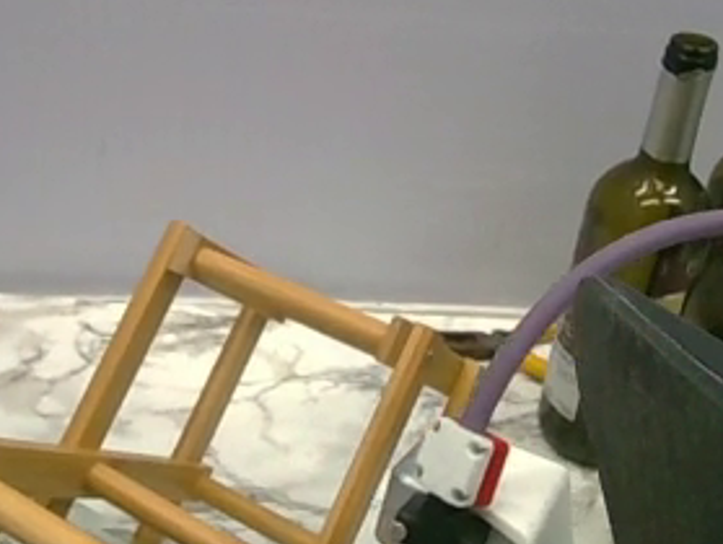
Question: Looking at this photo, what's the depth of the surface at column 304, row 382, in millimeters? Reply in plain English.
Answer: The estimated depth of the surface at column 304, row 382 from the camera is 741mm.

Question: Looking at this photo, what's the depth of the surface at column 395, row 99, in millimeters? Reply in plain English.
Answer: The estimated depth of the surface at column 395, row 99 from the camera is 734mm.

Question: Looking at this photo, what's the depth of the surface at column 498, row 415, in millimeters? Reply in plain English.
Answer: The estimated depth of the surface at column 498, row 415 from the camera is 732mm.

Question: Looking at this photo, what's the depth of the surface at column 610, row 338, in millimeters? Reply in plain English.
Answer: The estimated depth of the surface at column 610, row 338 from the camera is 136mm.

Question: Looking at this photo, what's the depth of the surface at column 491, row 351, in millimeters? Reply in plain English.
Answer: The estimated depth of the surface at column 491, row 351 from the camera is 772mm.

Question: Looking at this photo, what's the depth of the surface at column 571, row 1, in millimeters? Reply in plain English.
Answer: The estimated depth of the surface at column 571, row 1 from the camera is 699mm.

